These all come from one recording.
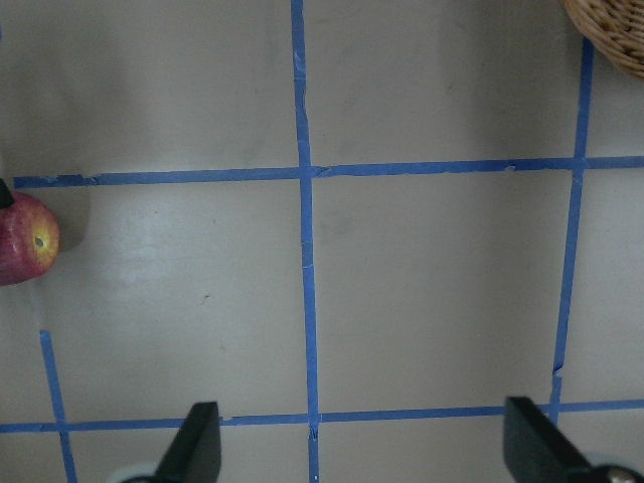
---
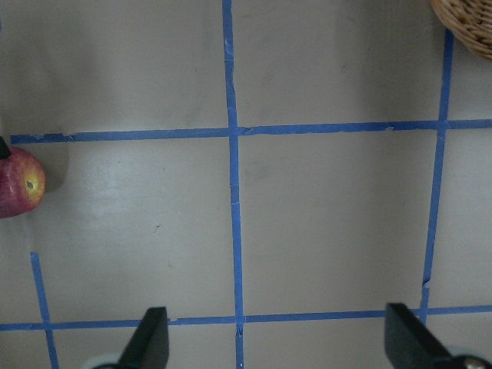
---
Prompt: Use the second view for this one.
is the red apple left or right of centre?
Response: left

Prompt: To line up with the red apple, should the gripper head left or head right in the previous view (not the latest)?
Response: left

